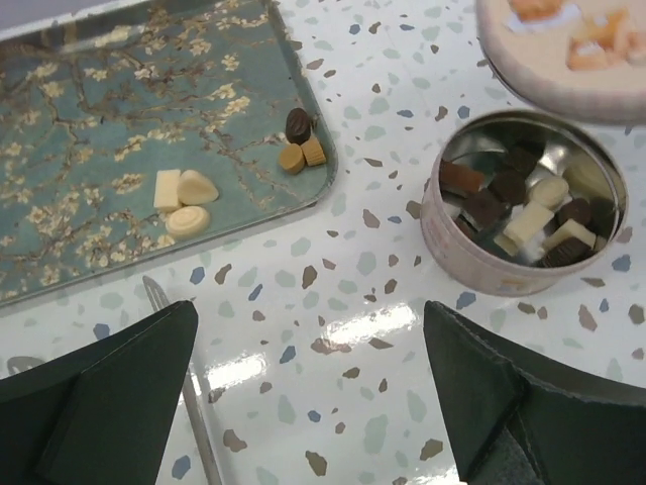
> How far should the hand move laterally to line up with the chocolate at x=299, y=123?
1.8 centimetres left
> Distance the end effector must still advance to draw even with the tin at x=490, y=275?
9.1 centimetres
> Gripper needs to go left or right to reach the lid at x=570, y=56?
Right
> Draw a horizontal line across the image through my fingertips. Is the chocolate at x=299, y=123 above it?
Yes
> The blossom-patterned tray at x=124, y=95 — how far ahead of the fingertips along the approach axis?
30.5 centimetres
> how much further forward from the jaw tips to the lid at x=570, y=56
6.8 centimetres
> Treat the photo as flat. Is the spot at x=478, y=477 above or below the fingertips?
Below
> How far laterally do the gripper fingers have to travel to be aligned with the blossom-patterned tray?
20.1 centimetres left
